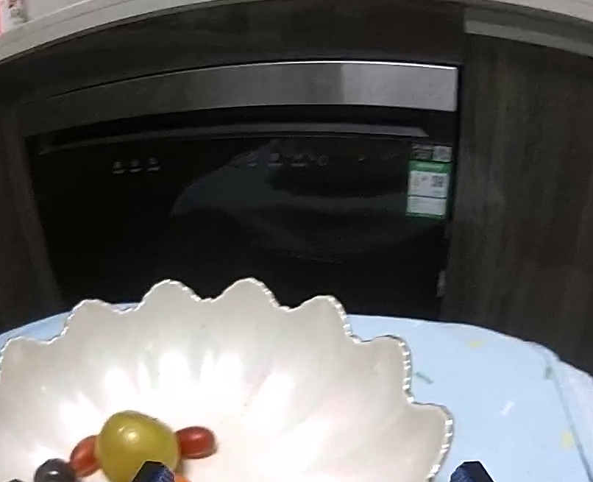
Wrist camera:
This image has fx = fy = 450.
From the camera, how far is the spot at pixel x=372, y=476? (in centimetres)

Roughly 20.2 centimetres from the viewpoint.

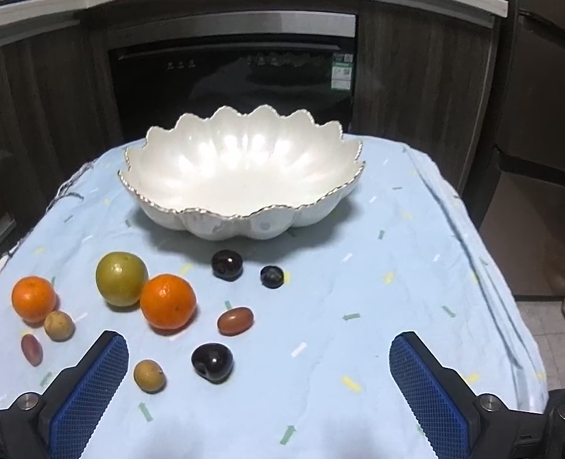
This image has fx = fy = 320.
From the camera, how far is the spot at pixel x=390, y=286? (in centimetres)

Roughly 27.2 centimetres from the viewpoint.

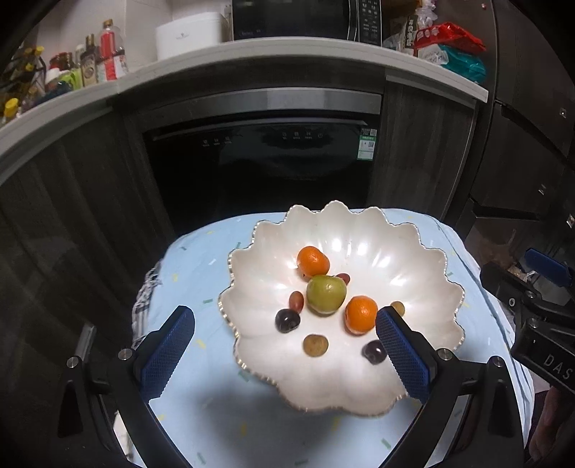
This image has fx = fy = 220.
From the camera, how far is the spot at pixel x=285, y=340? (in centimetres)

Roughly 23.2 centimetres from the viewpoint.

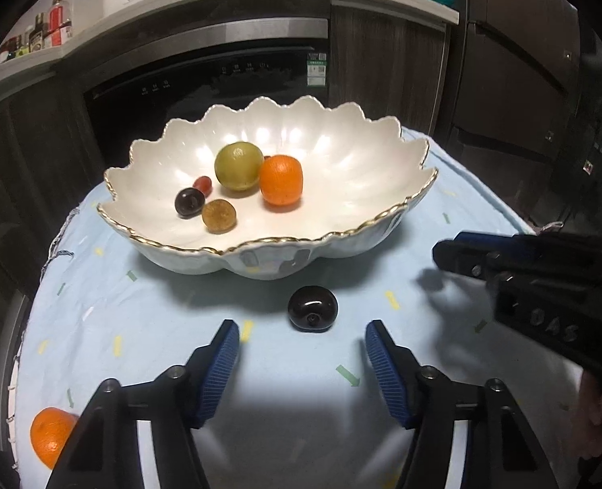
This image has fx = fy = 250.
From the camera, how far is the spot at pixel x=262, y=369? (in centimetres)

Roughly 12.0 centimetres from the viewpoint.

